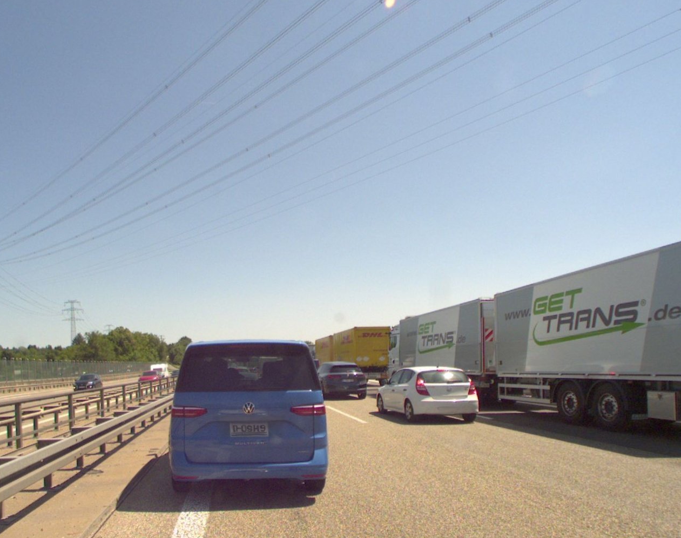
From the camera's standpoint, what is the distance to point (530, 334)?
1553cm

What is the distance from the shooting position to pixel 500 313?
17.3 meters

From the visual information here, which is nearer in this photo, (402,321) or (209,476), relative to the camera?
(209,476)

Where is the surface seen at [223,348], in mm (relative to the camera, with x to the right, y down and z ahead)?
(-1298, 837, 5574)

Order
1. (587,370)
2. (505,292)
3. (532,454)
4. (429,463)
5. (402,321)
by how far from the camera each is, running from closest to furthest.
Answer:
(429,463) < (532,454) < (587,370) < (505,292) < (402,321)

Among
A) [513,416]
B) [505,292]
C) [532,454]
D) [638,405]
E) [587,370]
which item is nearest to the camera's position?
[532,454]

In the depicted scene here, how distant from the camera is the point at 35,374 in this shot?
54973mm

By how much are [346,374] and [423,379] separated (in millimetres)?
9269

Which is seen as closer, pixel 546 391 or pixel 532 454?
pixel 532 454

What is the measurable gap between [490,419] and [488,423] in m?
0.99

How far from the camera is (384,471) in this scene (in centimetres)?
742

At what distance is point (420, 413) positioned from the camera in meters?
13.7

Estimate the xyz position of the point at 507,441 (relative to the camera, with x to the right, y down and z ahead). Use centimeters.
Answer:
(314, 334, 1066)

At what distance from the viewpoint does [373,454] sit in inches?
349

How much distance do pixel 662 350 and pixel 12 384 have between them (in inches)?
2185

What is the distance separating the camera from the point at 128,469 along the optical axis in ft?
21.8

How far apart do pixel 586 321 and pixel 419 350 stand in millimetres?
10743

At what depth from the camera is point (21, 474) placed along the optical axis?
159 inches

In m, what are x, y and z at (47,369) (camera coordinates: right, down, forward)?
(-36.69, 11.80, 58.83)

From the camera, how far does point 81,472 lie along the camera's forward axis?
6364 mm

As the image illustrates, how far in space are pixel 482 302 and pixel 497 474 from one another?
1137 centimetres

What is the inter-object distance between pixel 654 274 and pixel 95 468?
10895 millimetres
